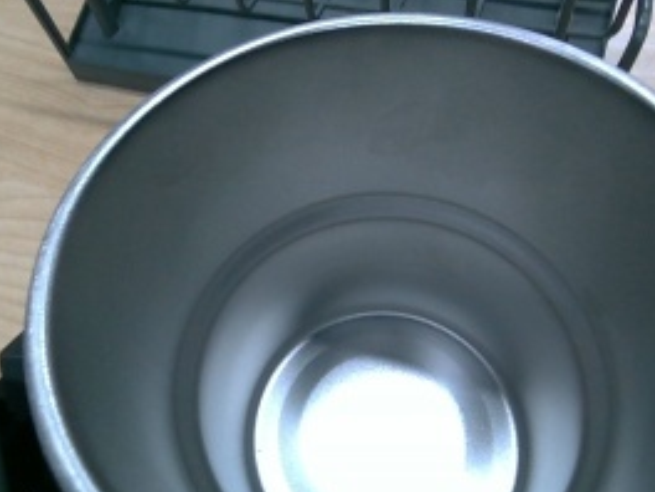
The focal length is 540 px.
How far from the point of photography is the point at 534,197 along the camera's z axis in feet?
0.253

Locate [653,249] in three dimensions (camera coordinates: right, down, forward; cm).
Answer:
(3.7, 0.0, 6.2)

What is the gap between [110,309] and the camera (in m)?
0.064

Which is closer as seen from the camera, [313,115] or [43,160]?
[313,115]

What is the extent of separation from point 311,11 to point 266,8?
0.072 ft

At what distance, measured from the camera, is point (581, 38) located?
0.201 m

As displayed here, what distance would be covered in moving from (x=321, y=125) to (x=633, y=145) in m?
0.041

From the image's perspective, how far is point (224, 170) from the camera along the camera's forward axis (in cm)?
7.7

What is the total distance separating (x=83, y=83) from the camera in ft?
0.848

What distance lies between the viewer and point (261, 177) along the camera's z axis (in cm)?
8.2

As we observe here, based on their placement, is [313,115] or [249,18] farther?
[249,18]

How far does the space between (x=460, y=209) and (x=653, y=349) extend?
0.035 meters

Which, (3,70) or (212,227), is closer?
(212,227)

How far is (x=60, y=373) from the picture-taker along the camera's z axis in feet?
0.166

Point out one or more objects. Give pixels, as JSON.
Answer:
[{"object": "cup", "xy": [398, 319]}]

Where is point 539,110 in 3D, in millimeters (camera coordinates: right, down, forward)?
(27, -17, 69)

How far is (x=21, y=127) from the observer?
0.248 m

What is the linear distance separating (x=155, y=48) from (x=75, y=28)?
45mm
